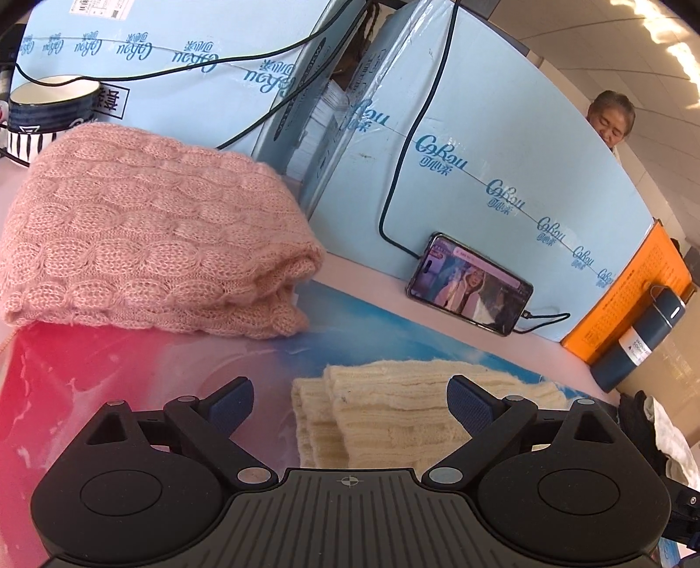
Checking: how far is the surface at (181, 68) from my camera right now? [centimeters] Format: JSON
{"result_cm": 19}

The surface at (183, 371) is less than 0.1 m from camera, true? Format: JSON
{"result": false}

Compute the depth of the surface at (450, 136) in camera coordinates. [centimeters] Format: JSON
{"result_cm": 26}

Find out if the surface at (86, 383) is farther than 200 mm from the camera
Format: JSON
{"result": false}

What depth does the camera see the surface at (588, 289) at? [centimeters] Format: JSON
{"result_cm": 40}

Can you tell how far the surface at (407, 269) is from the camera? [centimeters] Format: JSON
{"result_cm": 35}

